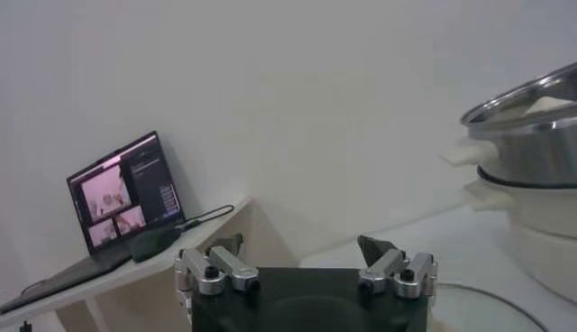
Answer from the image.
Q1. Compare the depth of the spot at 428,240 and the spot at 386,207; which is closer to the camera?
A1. The spot at 428,240

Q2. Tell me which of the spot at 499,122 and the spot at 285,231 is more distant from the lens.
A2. The spot at 285,231

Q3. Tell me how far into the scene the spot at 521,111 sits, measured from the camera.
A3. About 422 mm

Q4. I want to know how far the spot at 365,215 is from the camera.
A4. About 706 mm

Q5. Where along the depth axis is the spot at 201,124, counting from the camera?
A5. About 771 mm

